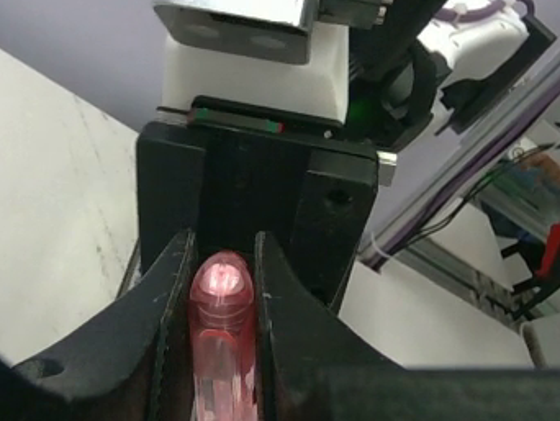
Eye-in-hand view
Can you tell me which is farther away, pixel [243, 33] or pixel [38, 58]? Pixel [38, 58].
How far does the camera sit from pixel [179, 161] (inches)? 7.5 inches.
Which one is more in the foreground, pixel [334, 339] or pixel [223, 258]? Pixel [334, 339].
Which sits closer to the camera, pixel [159, 348] or pixel [136, 389], in this frame? Pixel [136, 389].
From pixel [179, 161], how far is pixel [38, 58] (inches)? 24.9 inches.
